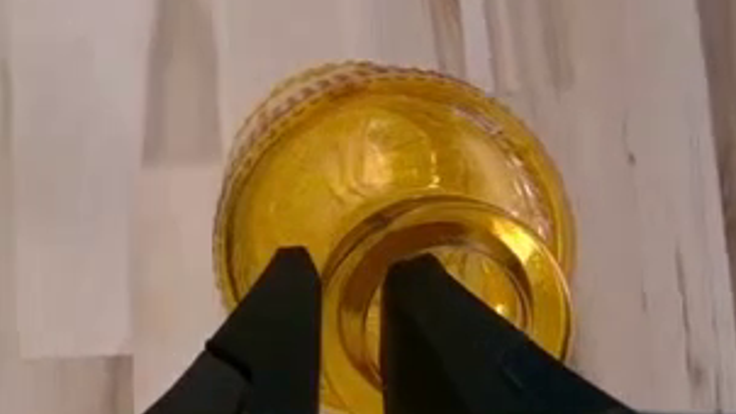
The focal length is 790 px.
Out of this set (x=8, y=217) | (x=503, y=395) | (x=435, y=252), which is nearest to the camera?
(x=503, y=395)

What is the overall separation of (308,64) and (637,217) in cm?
13.4

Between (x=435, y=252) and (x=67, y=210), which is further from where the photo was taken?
(x=67, y=210)

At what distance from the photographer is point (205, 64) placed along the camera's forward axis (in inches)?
11.70

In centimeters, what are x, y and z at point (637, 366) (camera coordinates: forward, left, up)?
(30.5, -9.6, -5.7)

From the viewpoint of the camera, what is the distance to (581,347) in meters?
0.304

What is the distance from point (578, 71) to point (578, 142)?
0.088 feet

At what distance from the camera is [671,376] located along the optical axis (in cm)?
30.6

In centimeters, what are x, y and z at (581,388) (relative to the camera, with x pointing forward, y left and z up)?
(7.0, -1.7, -1.5)

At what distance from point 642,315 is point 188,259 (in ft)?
0.550

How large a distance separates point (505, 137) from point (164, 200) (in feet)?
0.615

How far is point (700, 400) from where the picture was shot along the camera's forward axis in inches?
12.06

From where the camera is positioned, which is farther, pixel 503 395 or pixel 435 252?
pixel 435 252

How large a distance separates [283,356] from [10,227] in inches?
10.01

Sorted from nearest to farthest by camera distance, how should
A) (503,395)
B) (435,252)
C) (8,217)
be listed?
(503,395)
(435,252)
(8,217)

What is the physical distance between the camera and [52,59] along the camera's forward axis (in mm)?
294

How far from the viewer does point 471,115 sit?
138 millimetres

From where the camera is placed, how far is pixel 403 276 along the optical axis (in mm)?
95

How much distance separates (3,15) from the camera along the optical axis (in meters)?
0.293

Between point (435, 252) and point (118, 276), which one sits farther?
point (118, 276)

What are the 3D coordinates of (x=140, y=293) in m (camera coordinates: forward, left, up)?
(0.294, 0.087, -0.033)

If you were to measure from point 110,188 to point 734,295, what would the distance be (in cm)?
23.4

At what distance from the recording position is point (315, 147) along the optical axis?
13.3 cm
